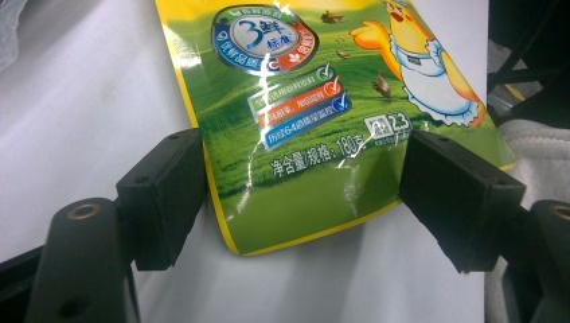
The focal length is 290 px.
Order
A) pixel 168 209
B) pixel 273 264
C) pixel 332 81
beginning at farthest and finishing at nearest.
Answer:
pixel 332 81 > pixel 273 264 > pixel 168 209

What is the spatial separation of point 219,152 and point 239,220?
2.4 cm

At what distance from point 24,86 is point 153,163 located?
0.07 m

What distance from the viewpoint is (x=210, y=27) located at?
0.12 meters

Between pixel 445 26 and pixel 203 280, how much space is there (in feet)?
0.68

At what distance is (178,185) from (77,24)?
0.09 m

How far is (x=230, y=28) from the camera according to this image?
0.381 feet

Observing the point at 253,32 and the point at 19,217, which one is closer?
the point at 19,217

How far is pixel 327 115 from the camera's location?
0.11m

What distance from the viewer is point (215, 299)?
0.09m

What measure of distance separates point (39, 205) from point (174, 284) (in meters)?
0.05

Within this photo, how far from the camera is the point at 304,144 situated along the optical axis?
10.8cm

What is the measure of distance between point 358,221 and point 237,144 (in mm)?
51

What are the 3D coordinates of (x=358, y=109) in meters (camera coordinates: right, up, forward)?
(0.029, 0.021, 0.116)

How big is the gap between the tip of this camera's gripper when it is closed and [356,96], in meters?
0.04

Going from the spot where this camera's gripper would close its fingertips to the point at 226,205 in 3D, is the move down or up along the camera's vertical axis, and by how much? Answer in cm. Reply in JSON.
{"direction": "down", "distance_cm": 1.9}

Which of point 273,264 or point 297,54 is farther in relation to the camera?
point 297,54

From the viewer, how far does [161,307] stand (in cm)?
8.4

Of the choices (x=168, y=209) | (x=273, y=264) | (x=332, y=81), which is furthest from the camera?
(x=332, y=81)

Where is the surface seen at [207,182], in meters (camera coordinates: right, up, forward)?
(-0.026, -0.007, 0.096)

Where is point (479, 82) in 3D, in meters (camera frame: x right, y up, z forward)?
(0.117, 0.048, 0.175)

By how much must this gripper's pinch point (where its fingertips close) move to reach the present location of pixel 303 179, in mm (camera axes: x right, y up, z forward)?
(2, -11, -3)

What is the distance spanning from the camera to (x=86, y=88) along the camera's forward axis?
0.11 metres

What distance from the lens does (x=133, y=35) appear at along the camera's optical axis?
12.1 centimetres

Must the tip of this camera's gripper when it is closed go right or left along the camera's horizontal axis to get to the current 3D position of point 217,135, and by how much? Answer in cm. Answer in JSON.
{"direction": "left", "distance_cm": 2.9}

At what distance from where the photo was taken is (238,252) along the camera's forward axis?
3.78 inches

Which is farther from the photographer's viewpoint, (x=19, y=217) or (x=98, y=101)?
(x=98, y=101)
